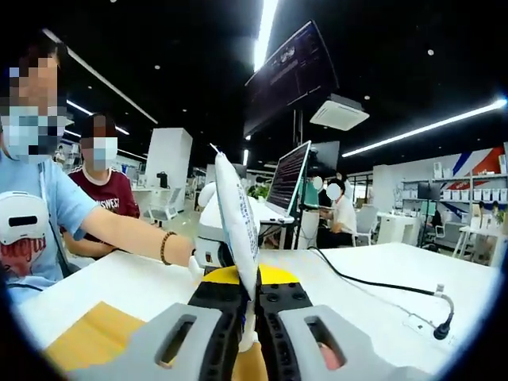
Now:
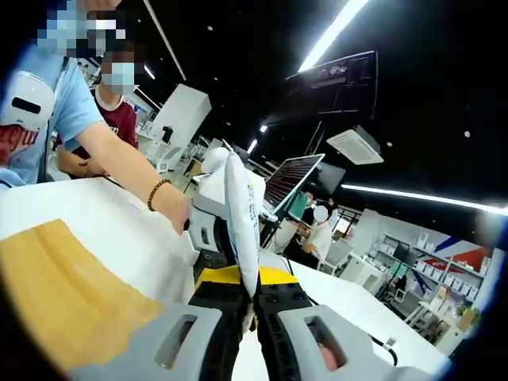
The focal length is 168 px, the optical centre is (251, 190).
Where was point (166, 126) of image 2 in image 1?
[159, 173]
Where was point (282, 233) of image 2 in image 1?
[308, 225]
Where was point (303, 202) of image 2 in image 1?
[314, 187]
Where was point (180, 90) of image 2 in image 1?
[157, 134]
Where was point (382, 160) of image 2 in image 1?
[368, 115]
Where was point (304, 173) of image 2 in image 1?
[300, 166]
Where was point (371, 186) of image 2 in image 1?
[369, 143]
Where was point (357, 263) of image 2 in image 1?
[388, 220]
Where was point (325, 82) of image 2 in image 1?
[280, 73]
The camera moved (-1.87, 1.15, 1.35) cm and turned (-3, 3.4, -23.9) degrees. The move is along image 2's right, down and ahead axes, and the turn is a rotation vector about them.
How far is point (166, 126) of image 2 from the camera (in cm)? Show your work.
Match in image 1: (159, 173)
Lens distortion: too large to triangulate
Estimated depth ≈ 359.8 cm
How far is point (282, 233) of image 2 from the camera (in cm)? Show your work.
Match in image 1: (308, 225)
Lens distortion: small
With the camera's turn undone = (308, 225) rotated by (3, -3.4, 23.9) degrees = (280, 233)
Parallax in x = 280 − 282 = -2 px, too small to triangulate
Estimated depth ≈ 196.4 cm
